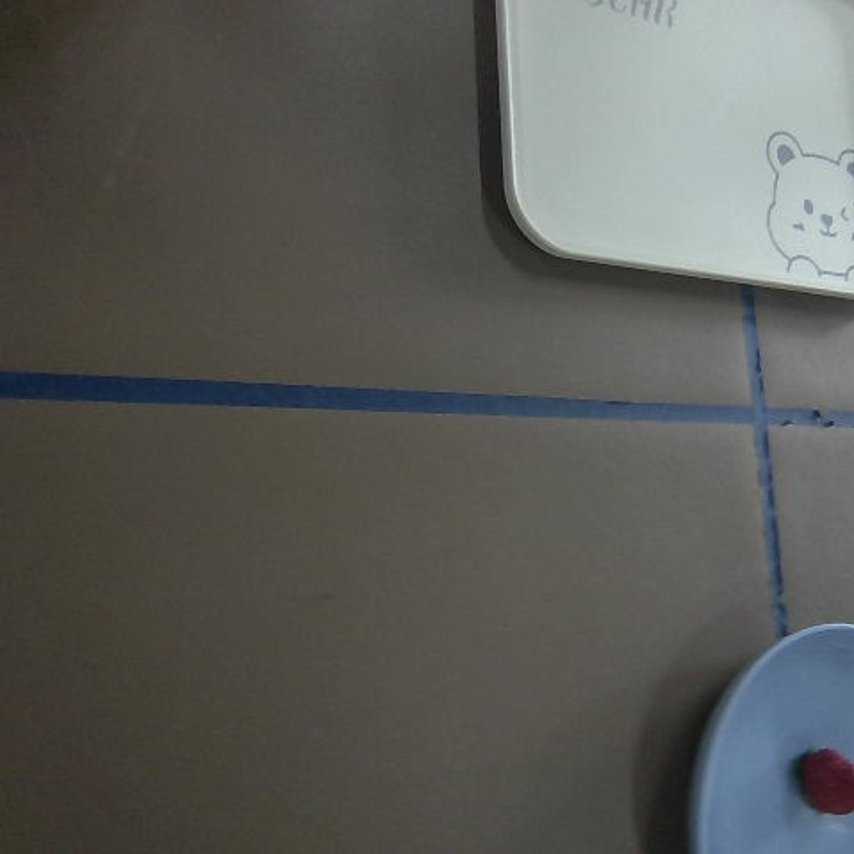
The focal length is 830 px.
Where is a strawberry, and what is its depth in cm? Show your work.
Pixel: (835, 785)
Opposite edges: (810, 803), (851, 763)
Apparent span = √((851 - 810)² + (803 - 763)²) = 57 px
Physical span ≈ 3.1 cm
Depth = focal length · physical span / apparent span = 830 · 3.1 / 57 = 45.1 cm
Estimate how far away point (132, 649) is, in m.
0.306
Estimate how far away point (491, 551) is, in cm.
38.1
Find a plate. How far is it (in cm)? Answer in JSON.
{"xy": [838, 687], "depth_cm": 46.6}
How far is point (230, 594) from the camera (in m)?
0.325
